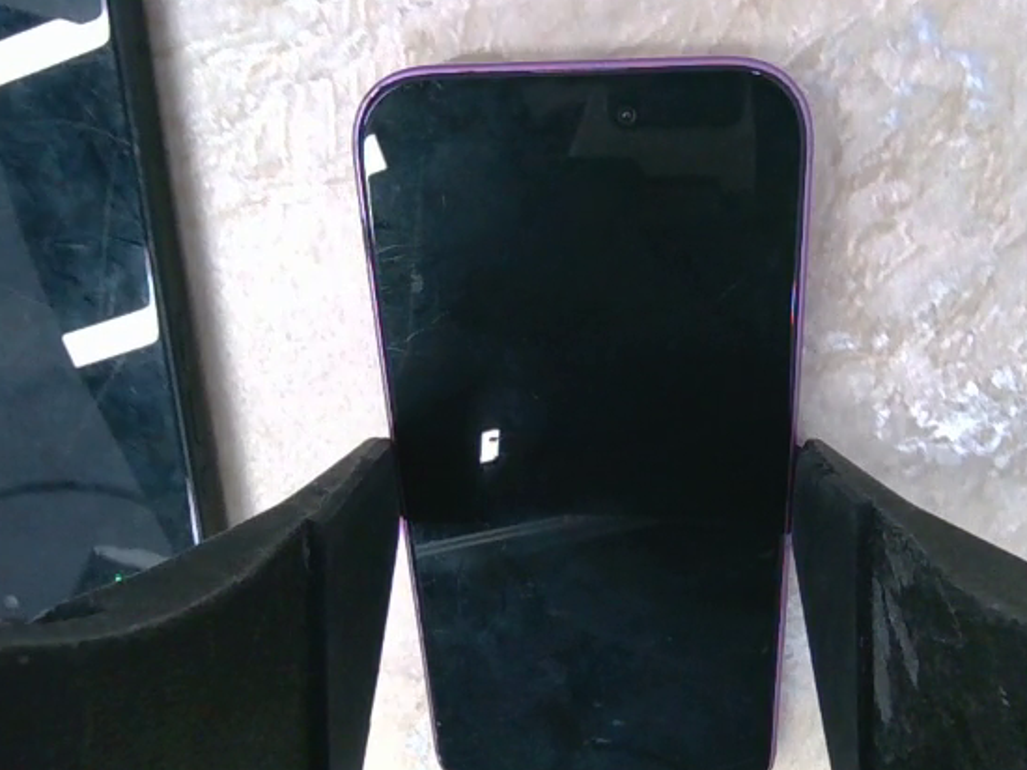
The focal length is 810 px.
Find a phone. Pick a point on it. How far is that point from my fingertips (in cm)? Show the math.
Where the fingertips would meet: at (598, 457), depth ~ 15.0 cm
Phone: at (583, 191), depth ~ 12.5 cm
Forward = object depth - fingertip depth = 12.5 - 15.0 = -2.5 cm
Right of the fingertips ~ -0.2 cm
Down from the fingertips ~ -4.3 cm
Straight-line distance = sqrt(forward**2 + right**2 + down**2) = sqrt((-2.5)**2 + (-0.2)**2 + (-4.3)**2) = 5.0 cm
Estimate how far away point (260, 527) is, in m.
0.101
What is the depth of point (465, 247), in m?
0.129
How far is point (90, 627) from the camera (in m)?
0.066
